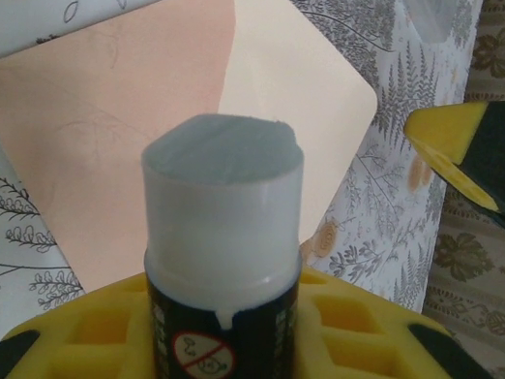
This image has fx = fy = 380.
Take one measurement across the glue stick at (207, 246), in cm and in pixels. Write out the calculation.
Real size ≈ 2.2 cm
Endpoints: (147, 246), (298, 246)
Size in the image = 298 - 147 = 151 px
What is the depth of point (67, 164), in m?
0.12
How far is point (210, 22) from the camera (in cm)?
15.9
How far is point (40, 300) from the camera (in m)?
0.13
